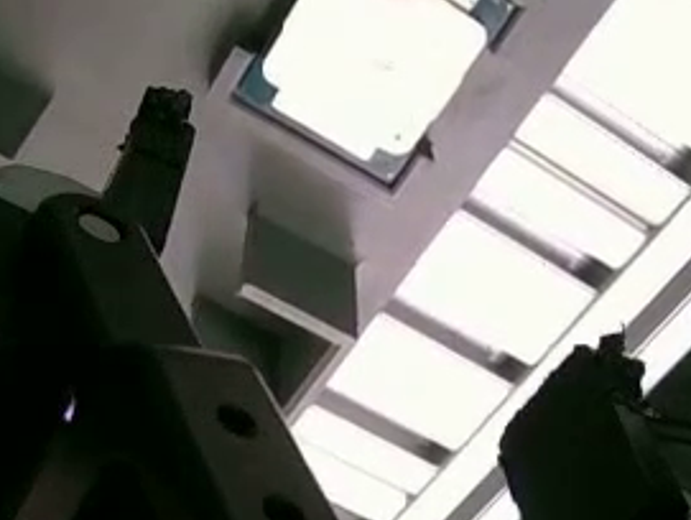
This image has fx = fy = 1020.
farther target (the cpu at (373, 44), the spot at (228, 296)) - The spot at (228, 296)
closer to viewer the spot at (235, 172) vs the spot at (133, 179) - The spot at (133, 179)
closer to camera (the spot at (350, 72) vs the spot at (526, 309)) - The spot at (350, 72)
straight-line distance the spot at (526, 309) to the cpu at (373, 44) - 10.2 cm
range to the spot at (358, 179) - 26.3 cm
